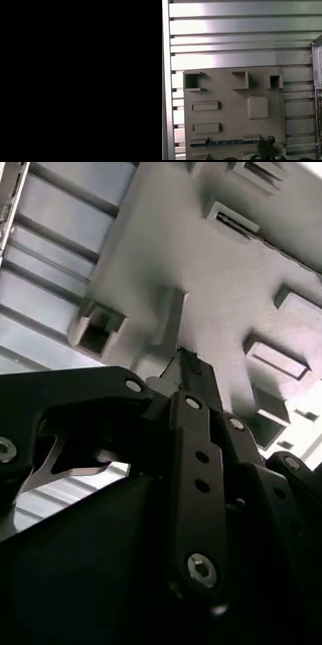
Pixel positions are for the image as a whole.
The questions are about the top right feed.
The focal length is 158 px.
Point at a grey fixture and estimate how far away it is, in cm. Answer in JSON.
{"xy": [228, 119], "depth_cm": 34.1}
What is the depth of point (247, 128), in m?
0.344
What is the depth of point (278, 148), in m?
0.328
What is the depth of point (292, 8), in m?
0.367
